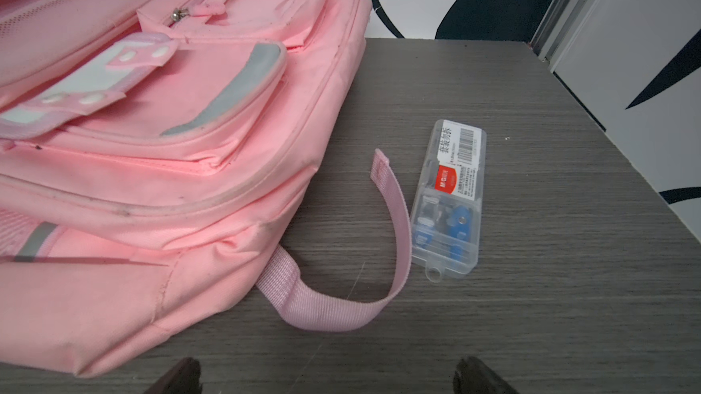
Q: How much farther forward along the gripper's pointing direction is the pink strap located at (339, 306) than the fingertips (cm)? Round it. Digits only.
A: 4
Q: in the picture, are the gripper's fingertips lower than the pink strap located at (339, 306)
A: yes
